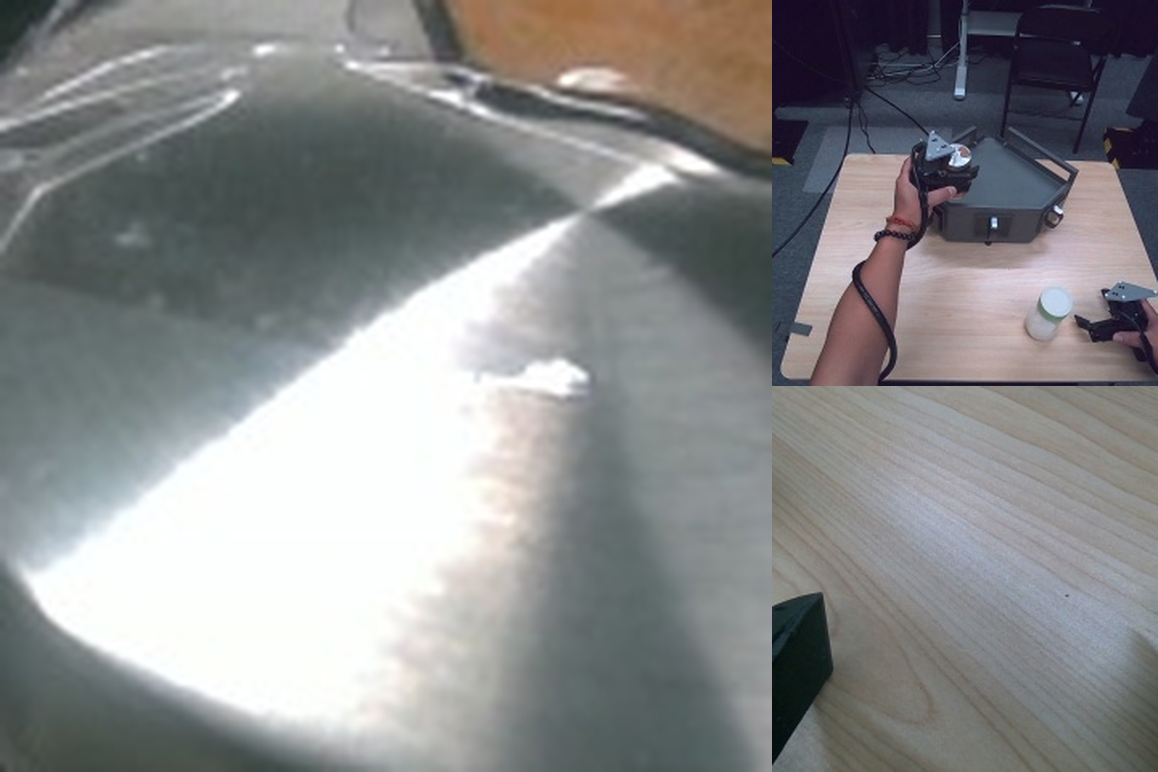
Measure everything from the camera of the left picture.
* **real distance the spot at pixel 385,591 to the round metal lid at 591,488:** 13mm
* **Distance (the spot at pixel 614,506, the spot at pixel 414,414):** 12mm
* **the spot at pixel 59,454 depth from viewpoint:** 67mm
* **est. distance the spot at pixel 368,540 to the spot at pixel 59,454:** 18mm
* **the spot at pixel 391,637 range from camera:** 61mm
* **camera-to-round metal lid at 591,488 distance:** 67mm
* **the spot at pixel 391,637 / the spot at pixel 397,442 distance:** 12mm
